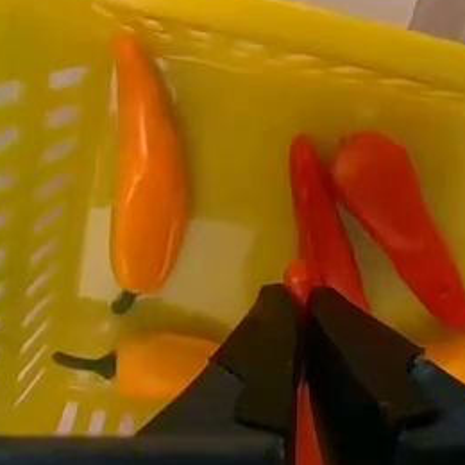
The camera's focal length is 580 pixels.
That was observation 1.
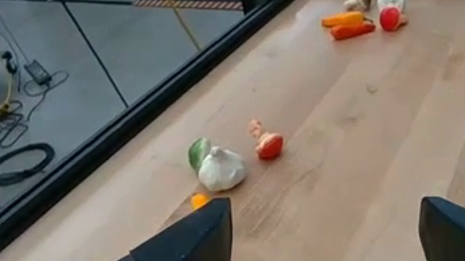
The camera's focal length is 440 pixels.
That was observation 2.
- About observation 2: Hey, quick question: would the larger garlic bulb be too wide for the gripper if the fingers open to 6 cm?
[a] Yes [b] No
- [b] No
